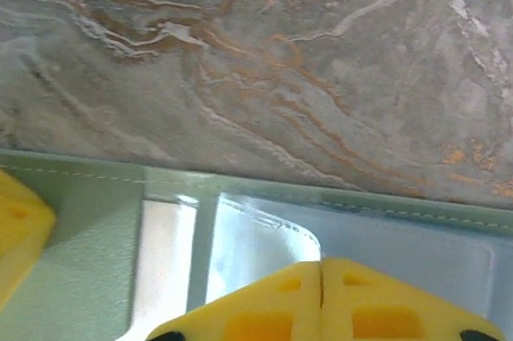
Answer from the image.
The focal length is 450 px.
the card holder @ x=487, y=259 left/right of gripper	right
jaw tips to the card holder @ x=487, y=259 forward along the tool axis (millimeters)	13
